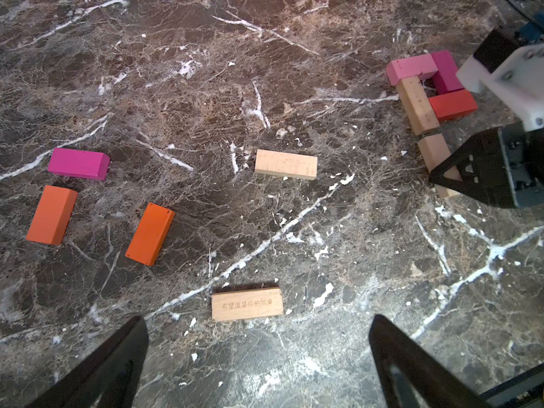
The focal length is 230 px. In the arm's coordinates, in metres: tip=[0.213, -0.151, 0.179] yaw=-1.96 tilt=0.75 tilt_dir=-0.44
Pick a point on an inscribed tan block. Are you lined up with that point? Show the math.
Inscribed tan block: pixel (247, 303)
Going straight down, the gripper lands at: (249, 291)
Offset right in the image ≈ -0.003 m
Offset up in the image ≈ -0.011 m
Image right, in the arm's axes = (cos(yaw), sin(yaw)) = (cos(-1.96), sin(-1.96)) = (-0.379, -0.925)
Image up, in the arm's axes = (-sin(yaw), cos(yaw)) = (0.925, -0.379)
Move = offset right · image right + offset up · image up = -0.003 · (-0.379, -0.925) + (-0.011) · (0.925, -0.379) = (-0.009, 0.007) m
New position = tip + move = (0.213, -0.151) + (-0.009, 0.007) = (0.204, -0.144) m
Length of the move = √((-0.009)² + 0.007²) = 0.011 m
Lined up (within 0.02 m)? 0.011 < 0.02, so yes
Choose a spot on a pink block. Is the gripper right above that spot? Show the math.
Pink block: pixel (410, 68)
Going straight down, the gripper lands at: (249, 291)
Offset right in the image ≈ 0.219 m
Offset up in the image ≈ 0.269 m
Image right, in the arm's axes = (cos(yaw), sin(yaw)) = (cos(-1.96), sin(-1.96)) = (-0.379, -0.925)
Image up, in the arm's axes = (-sin(yaw), cos(yaw)) = (0.925, -0.379)
Move = offset right · image right + offset up · image up = 0.219 · (-0.379, -0.925) + 0.269 · (0.925, -0.379) = (0.166, -0.305) m
New position = tip + move = (0.213, -0.151) + (0.166, -0.305) = (0.379, -0.456) m
Length of the move = √(0.166² + (-0.305)²) = 0.347 m
Lined up (within 0.02 m)? 0.347 ≥ 0.02, so no
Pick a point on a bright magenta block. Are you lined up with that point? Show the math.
Bright magenta block: pixel (78, 163)
Going straight down, the gripper lands at: (249, 291)
Offset right in the image ≈ -0.204 m
Offset up in the image ≈ 0.134 m
Image right, in the arm's axes = (cos(yaw), sin(yaw)) = (cos(-1.96), sin(-1.96)) = (-0.379, -0.925)
Image up, in the arm's axes = (-sin(yaw), cos(yaw)) = (0.925, -0.379)
Move = offset right · image right + offset up · image up = -0.204 · (-0.379, -0.925) + 0.134 · (0.925, -0.379) = (0.201, 0.138) m
New position = tip + move = (0.213, -0.151) + (0.201, 0.138) = (0.414, -0.013) m
Length of the move = √(0.201² + 0.138²) = 0.244 m
Lined up (within 0.02 m)? 0.244 ≥ 0.02, so no
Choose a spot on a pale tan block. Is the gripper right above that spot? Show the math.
Pale tan block: pixel (286, 164)
Going straight down, the gripper lands at: (249, 291)
Offset right in the image ≈ 0.043 m
Offset up in the image ≈ 0.135 m
Image right, in the arm's axes = (cos(yaw), sin(yaw)) = (cos(-1.96), sin(-1.96)) = (-0.379, -0.925)
Image up, in the arm's axes = (-sin(yaw), cos(yaw)) = (0.925, -0.379)
Move = offset right · image right + offset up · image up = 0.043 · (-0.379, -0.925) + 0.135 · (0.925, -0.379) = (0.109, -0.091) m
New position = tip + move = (0.213, -0.151) + (0.109, -0.091) = (0.322, -0.242) m
Length of the move = √(0.109² + (-0.091)²) = 0.142 m
Lined up (within 0.02 m)? 0.142 ≥ 0.02, so no
